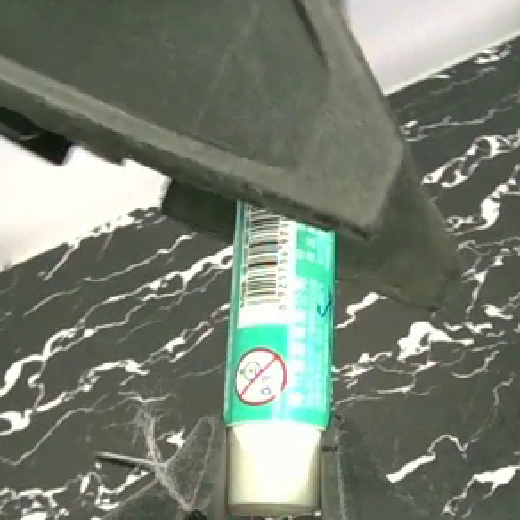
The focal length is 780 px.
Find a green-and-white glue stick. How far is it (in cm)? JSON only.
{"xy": [278, 380], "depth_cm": 13.1}
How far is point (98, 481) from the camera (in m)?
0.577
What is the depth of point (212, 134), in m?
0.100
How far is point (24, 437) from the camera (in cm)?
60.8
